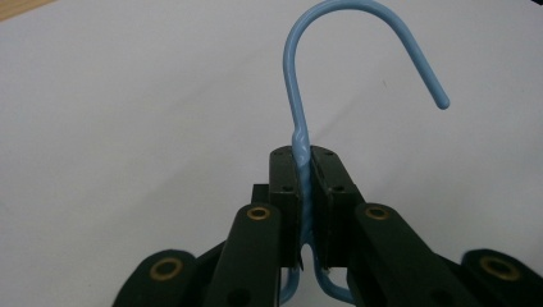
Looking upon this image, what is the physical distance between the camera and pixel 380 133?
18.1 centimetres

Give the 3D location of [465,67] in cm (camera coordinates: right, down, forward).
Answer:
(15.3, -6.8, 21.8)

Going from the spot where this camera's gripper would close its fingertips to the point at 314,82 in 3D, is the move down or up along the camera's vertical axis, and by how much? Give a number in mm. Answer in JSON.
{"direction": "up", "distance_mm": 57}

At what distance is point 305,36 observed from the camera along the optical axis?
8.52 inches

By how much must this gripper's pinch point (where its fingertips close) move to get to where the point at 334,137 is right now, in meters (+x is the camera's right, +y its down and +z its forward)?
(0.030, -0.018, 0.062)

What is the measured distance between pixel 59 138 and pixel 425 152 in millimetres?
220

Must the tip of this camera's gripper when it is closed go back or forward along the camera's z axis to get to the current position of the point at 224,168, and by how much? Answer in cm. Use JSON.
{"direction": "forward", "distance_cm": 4.5}

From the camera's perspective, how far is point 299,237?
7.9 cm

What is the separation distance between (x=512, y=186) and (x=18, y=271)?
270 mm

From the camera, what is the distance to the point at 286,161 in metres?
0.10

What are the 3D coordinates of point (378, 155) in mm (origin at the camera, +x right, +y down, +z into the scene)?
(66, 1, 173)

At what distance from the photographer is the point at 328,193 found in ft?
0.25

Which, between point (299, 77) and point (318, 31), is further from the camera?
point (318, 31)

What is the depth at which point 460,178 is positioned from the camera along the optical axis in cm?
17.0

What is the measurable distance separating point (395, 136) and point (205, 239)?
0.13 metres

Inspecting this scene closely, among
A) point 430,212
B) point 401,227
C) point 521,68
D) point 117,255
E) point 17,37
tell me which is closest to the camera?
point 401,227

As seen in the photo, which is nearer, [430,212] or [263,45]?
[430,212]

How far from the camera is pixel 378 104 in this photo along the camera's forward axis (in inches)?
7.54

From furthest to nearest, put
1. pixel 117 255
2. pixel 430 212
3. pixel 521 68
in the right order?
pixel 521 68 > pixel 430 212 > pixel 117 255

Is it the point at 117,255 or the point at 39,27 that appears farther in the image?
the point at 39,27

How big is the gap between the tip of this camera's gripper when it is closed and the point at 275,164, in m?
0.02

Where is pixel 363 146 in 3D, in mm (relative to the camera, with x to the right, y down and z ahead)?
(57, -4, 175)

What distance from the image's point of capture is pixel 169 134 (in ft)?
0.54

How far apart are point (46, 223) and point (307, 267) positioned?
5.07 inches

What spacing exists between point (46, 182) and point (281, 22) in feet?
0.62

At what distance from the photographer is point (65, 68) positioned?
18.0cm

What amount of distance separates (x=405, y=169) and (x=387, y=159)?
0.01m
